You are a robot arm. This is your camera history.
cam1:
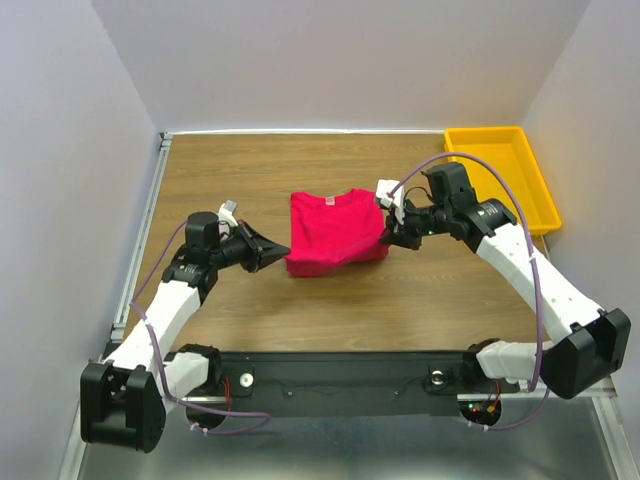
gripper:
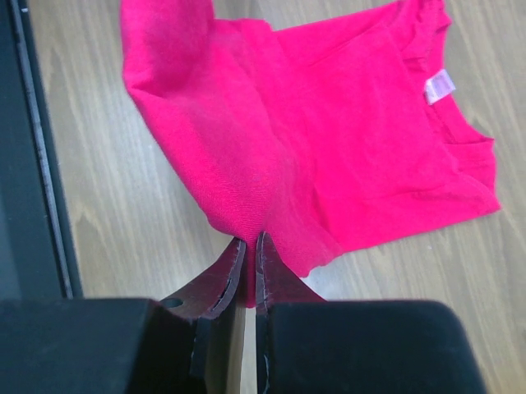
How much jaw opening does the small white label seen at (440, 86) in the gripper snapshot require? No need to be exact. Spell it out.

Three centimetres.

